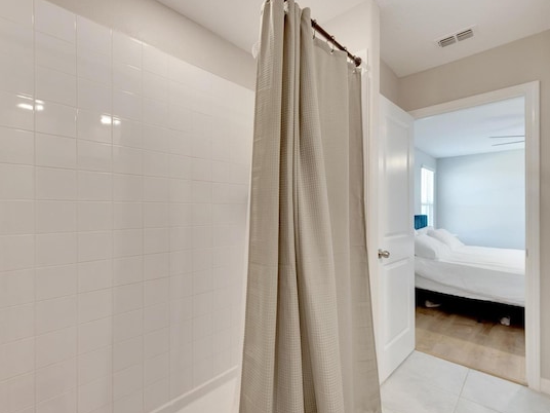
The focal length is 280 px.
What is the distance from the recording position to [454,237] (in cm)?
475

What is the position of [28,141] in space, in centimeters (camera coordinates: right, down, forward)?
(-103, -27, 119)

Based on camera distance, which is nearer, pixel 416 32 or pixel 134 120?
pixel 134 120

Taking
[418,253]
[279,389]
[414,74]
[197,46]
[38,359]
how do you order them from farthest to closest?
[418,253]
[414,74]
[197,46]
[38,359]
[279,389]

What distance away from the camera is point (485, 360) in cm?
224

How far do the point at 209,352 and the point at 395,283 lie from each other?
1.41 metres

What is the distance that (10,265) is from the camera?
1142 millimetres

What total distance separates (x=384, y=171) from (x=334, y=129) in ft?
2.60

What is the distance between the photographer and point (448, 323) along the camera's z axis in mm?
2984

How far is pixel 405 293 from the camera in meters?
2.24

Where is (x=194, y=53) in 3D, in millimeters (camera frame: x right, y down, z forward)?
(-524, -993, 1838)

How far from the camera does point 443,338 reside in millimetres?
2626

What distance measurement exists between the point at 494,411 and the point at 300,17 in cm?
241

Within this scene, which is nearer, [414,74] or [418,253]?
[414,74]

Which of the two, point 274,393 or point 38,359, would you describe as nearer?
point 274,393

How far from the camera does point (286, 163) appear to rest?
1.01 meters

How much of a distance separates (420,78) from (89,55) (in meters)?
2.42

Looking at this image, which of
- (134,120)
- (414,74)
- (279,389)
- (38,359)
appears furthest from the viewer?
(414,74)

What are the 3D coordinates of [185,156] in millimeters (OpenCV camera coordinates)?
(-549, -304, 1722)

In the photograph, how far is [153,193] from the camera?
5.17 feet

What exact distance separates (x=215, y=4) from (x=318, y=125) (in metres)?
1.21

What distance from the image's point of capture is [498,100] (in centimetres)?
202

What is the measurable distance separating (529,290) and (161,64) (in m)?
2.78
